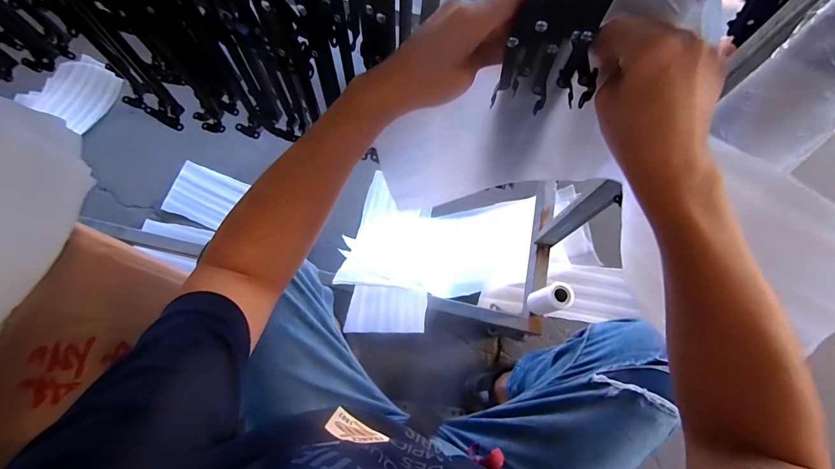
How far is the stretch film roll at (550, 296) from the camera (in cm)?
67.1
